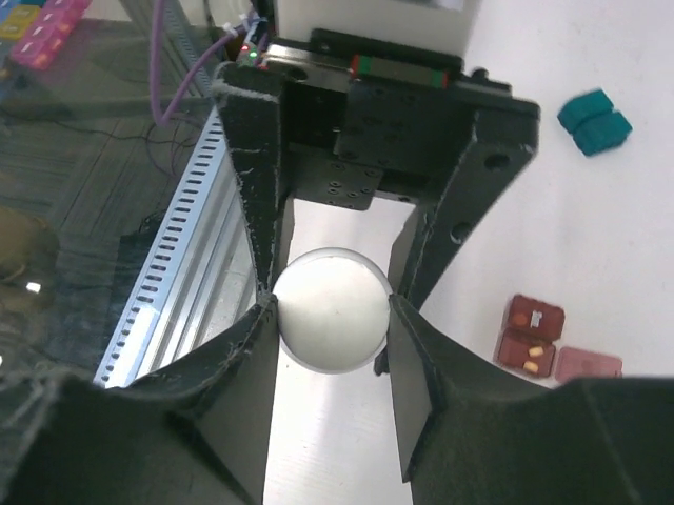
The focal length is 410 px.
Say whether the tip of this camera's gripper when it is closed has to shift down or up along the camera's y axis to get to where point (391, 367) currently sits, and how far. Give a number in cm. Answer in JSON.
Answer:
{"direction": "down", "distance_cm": 1.9}

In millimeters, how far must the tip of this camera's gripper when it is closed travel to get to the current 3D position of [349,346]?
17

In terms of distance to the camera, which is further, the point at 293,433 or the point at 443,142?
the point at 293,433

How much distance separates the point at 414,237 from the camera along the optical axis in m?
0.165

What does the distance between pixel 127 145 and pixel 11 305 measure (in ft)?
0.680

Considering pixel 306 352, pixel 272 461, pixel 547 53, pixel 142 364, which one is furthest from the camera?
pixel 547 53

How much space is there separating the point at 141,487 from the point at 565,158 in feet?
1.420

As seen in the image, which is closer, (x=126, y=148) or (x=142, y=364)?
(x=142, y=364)

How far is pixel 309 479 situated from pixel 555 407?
0.310 m

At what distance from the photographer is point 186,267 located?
1.291 feet

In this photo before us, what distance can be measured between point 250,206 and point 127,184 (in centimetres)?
36.2

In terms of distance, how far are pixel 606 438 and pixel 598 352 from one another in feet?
1.119

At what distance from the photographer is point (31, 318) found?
0.392 meters

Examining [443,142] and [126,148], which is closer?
[443,142]

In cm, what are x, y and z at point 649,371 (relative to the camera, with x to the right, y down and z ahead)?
(23.6, 8.9, 30.8)

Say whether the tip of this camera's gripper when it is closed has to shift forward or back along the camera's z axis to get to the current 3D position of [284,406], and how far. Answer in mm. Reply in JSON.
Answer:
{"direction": "forward", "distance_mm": 180}

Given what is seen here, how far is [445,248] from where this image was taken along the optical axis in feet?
0.517

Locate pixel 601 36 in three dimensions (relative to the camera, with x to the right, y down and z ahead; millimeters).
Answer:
(287, -240, 443)

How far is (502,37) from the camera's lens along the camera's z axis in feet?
1.506

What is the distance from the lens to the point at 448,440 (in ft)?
0.225

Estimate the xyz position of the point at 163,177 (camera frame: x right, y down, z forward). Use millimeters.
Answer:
(-192, -86, 447)

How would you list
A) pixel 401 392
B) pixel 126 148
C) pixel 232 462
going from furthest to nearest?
pixel 126 148 → pixel 401 392 → pixel 232 462

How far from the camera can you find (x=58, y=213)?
44.7 cm

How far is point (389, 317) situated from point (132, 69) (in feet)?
1.783

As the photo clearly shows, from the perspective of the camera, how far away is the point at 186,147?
0.458 m

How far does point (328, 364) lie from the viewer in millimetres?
143

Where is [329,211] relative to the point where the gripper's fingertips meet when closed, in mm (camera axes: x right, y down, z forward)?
(-8, -59, 246)
